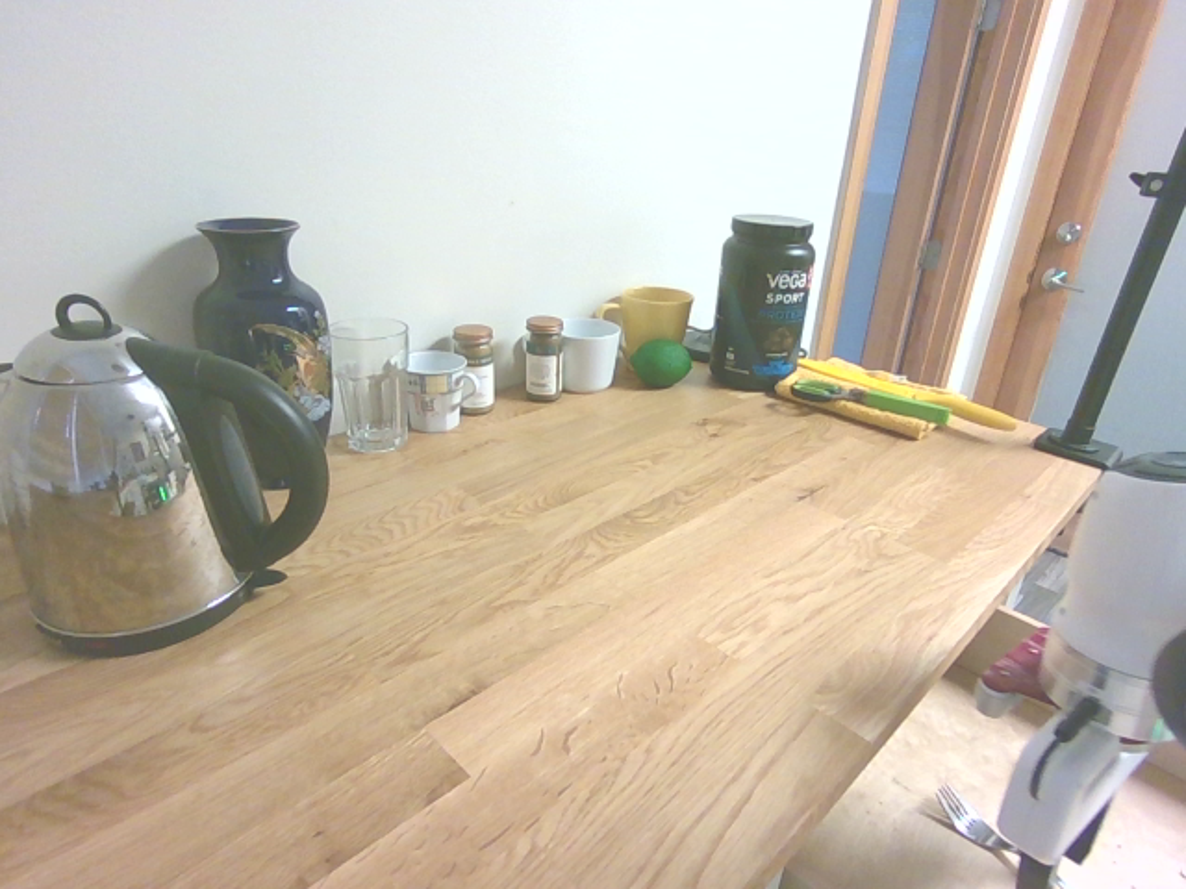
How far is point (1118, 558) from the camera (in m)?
0.433
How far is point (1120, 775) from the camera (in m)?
0.503
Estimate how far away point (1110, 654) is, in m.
0.449
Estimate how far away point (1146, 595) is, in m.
0.425
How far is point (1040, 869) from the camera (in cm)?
51.1
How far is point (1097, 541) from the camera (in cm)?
44.4
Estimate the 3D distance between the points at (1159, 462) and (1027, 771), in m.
0.207
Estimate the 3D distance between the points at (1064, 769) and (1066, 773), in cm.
0.2
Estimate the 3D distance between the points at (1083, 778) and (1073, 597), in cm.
10.9
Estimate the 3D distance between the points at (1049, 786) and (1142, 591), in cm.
13.1
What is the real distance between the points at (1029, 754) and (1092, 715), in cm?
4.9
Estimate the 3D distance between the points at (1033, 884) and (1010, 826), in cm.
10.5
